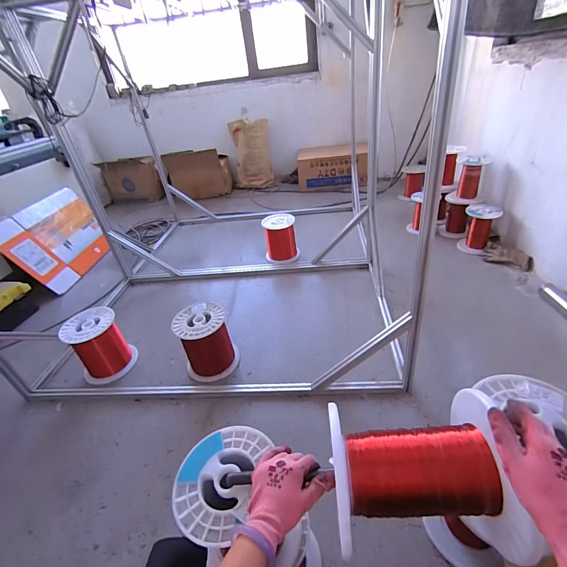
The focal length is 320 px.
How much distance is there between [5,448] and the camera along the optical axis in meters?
1.115

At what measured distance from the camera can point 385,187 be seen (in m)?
2.456

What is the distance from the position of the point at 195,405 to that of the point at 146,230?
1.706 metres

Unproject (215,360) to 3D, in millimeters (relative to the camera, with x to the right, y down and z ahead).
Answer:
(-257, 293, 1225)

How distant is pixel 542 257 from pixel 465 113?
114.0cm

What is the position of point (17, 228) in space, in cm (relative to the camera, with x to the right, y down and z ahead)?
(-149.4, -31.3, 181.2)

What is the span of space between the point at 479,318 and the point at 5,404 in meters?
1.925

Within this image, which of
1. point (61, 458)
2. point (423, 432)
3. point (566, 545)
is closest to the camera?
point (566, 545)

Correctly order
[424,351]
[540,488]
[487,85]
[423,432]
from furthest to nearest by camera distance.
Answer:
1. [487,85]
2. [424,351]
3. [423,432]
4. [540,488]

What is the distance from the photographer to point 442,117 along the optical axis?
614 millimetres

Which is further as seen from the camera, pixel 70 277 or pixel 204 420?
pixel 70 277

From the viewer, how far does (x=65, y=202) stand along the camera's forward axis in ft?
7.053

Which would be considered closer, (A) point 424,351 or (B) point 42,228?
(A) point 424,351

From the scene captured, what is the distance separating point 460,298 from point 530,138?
78.9 cm

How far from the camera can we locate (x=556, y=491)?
0.322 meters

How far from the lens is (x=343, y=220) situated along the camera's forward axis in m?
2.152

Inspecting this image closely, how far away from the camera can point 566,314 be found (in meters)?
1.192

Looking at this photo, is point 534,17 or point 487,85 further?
point 487,85

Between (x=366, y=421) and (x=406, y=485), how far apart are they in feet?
2.058

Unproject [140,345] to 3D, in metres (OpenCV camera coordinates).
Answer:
(-0.654, 0.281, 1.474)

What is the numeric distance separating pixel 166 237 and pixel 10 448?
1.523m

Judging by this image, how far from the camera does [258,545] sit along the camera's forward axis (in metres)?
0.400

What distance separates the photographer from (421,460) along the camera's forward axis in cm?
43.9
